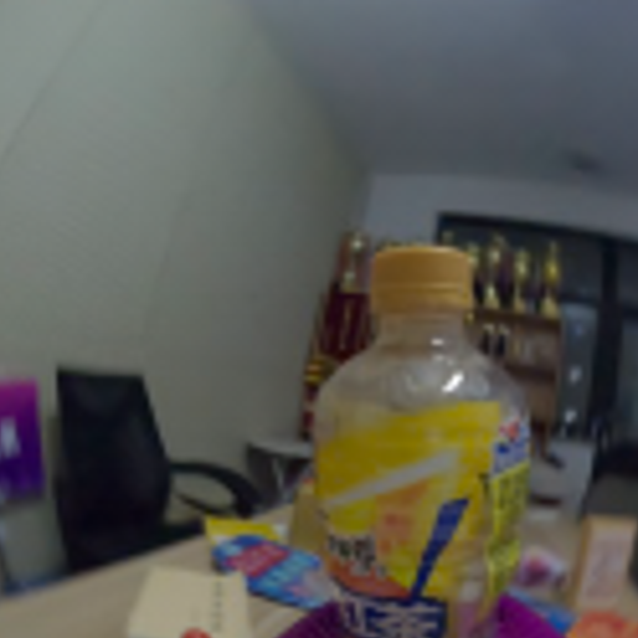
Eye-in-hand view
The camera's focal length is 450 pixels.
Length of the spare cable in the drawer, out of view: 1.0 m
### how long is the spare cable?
The spare cable is 1.0 m long.

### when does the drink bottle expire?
Can't tell from the photo.

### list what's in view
A plastic bottle with a yellow label, a black chair, a table with colorful packets and boxes, and shelves with gold trophies in the back.

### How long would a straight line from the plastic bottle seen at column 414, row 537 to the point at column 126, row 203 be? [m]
1.98 m

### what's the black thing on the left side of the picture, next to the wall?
It's a black chair with an armrest.

